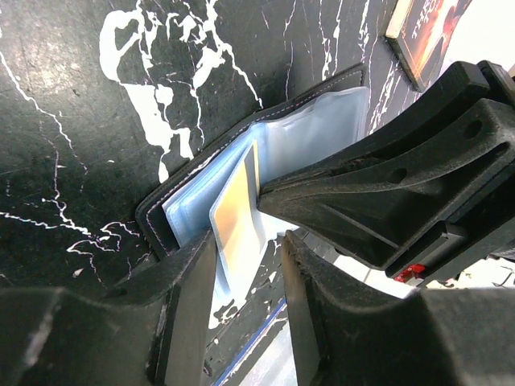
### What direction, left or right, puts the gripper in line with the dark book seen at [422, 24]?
right

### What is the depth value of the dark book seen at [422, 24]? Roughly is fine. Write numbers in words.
thirty centimetres

